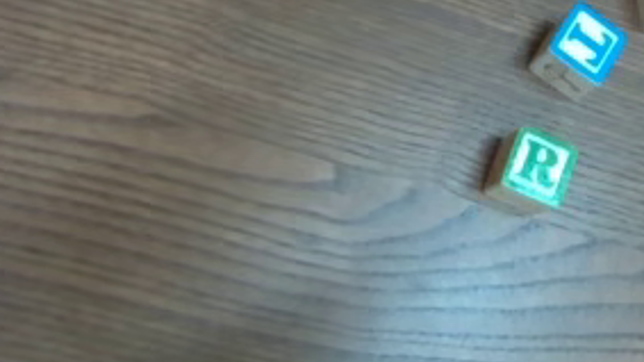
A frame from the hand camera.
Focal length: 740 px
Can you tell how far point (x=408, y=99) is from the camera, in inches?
Around 14.0 in

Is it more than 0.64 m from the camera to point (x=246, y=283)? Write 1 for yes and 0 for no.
0

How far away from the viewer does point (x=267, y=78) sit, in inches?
Around 14.0 in

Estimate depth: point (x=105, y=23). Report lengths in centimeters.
Around 35.5 cm

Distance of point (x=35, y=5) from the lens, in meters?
Around 0.355 m

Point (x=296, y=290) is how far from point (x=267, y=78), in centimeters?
Around 9.9 cm

